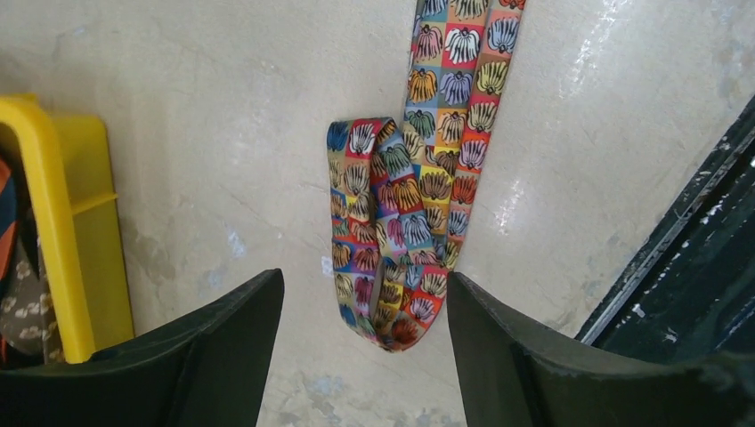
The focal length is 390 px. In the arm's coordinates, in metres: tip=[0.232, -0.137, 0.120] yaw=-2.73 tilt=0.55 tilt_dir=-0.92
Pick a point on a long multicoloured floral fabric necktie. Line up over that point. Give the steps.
Long multicoloured floral fabric necktie: pixel (404, 173)
Going straight down, the gripper lands at: (390, 212)
Gap right in the image ≈ 0.007 m
Gap up in the image ≈ 0.023 m
Image right, in the arm's axes = (cos(yaw), sin(yaw)) = (cos(-2.73), sin(-2.73)) = (-0.916, -0.400)
Image up, in the arm's axes = (-sin(yaw), cos(yaw)) = (0.400, -0.916)
Move = gap right × image right + gap up × image up = 0.007 × (-0.916, -0.400) + 0.023 × (0.400, -0.916) = (0.003, -0.024) m
Goal = tip + move = (0.232, -0.137) + (0.003, -0.024) = (0.235, -0.161) m
Distance to move = √(0.003² + (-0.024)²) = 0.024 m
Lined up to begin with (within 0.02 m)? 0.024 ≥ 0.02, so no
